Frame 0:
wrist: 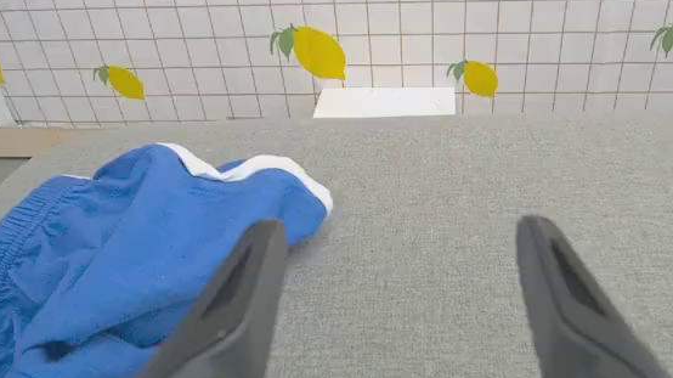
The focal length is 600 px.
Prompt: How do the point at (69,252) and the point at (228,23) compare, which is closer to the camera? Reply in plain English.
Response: The closer one is the point at (69,252).

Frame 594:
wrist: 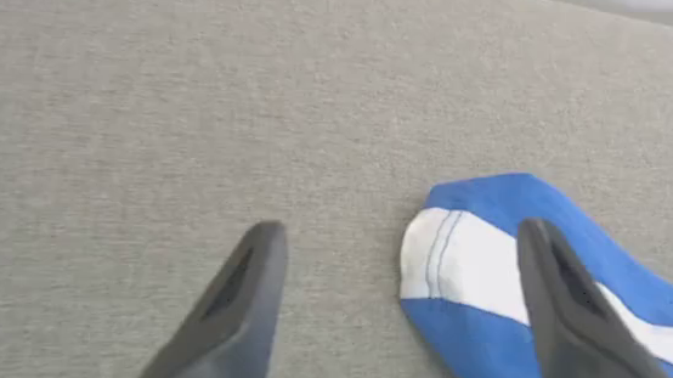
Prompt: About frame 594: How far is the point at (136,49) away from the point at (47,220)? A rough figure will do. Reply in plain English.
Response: roughly 0.09 m

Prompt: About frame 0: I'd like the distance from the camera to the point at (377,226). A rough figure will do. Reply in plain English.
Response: 0.34 m from the camera.

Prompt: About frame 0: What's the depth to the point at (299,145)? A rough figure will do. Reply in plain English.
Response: 0.44 m.

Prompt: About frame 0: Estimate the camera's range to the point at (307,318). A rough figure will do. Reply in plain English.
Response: About 0.29 m from the camera.

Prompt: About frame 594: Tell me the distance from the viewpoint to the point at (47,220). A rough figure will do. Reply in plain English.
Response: 0.22 m or so.

